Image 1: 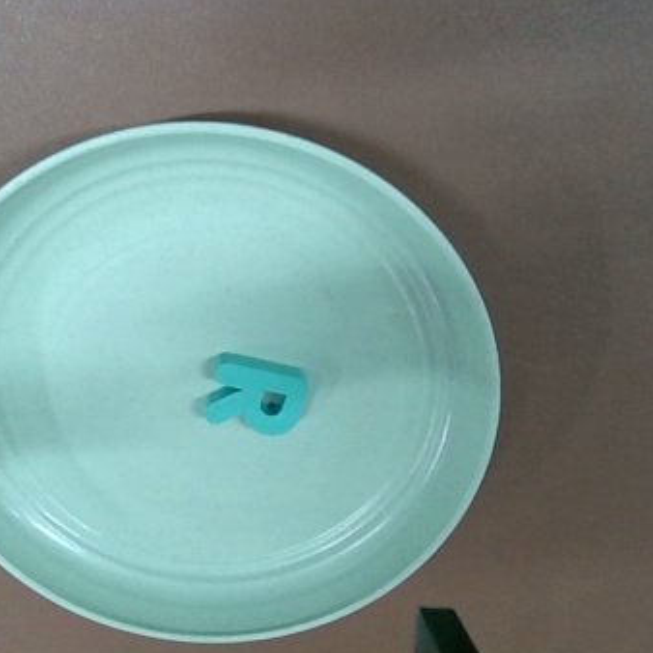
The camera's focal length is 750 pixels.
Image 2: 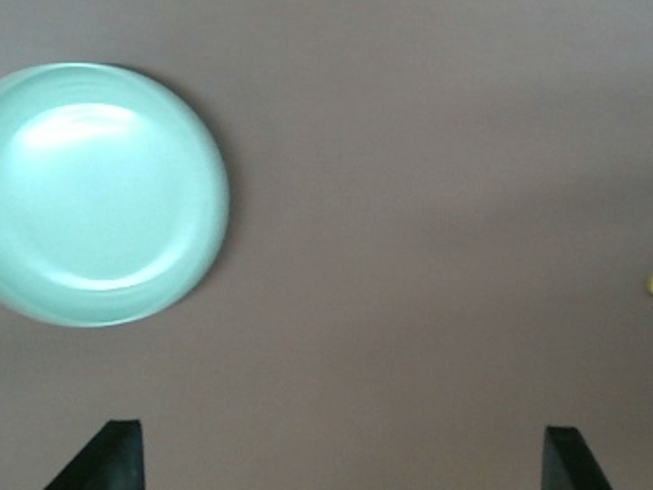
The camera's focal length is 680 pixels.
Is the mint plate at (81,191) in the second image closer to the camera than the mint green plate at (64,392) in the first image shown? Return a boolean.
False

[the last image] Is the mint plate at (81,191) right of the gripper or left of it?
Left.

